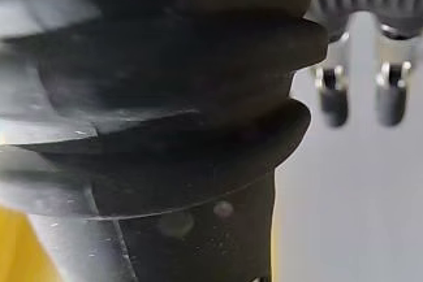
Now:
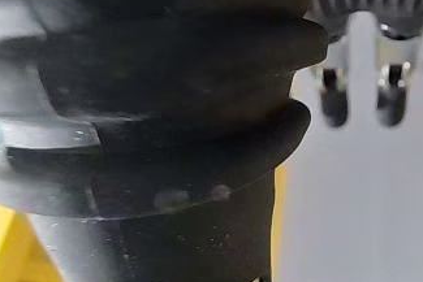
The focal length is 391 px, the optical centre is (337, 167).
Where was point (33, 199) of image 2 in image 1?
on the gripper
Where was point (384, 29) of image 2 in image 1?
on the gripper
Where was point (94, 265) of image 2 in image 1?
on the gripper
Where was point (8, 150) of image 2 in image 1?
on the gripper
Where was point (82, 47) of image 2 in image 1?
on the gripper
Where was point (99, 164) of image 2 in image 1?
on the gripper
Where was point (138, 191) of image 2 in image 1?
on the gripper
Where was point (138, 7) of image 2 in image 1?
on the gripper
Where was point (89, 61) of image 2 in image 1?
on the gripper
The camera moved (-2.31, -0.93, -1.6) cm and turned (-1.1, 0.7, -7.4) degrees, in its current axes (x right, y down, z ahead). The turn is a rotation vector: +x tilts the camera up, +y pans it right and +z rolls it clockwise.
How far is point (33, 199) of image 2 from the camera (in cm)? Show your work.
Same point in image 1: it moves with the camera, so can't triangulate
Depth by eye ≈ 5.4 cm
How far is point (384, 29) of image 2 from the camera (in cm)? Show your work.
Same point in image 1: it moves with the camera, so can't triangulate
Depth by eye ≈ 13.1 cm
